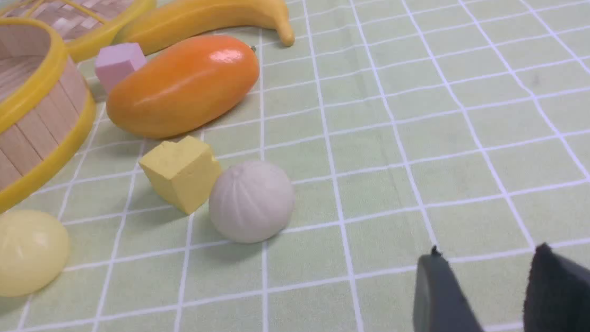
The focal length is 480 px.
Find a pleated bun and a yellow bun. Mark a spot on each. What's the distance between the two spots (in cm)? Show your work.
Pleated bun: at (251, 201), depth ~ 26.9 cm
Yellow bun: at (19, 253), depth ~ 27.6 cm
Gap across the image ~ 13.6 cm
Depth gap = 27.6 - 26.9 = 0.7 cm
Total distance = sqrt(gap across the image**2 + depth gap**2) = sqrt(13.6**2 + 0.7**2) = 13.6 cm
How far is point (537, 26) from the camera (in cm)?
40.2
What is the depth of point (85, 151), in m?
0.395
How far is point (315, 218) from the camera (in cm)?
29.7
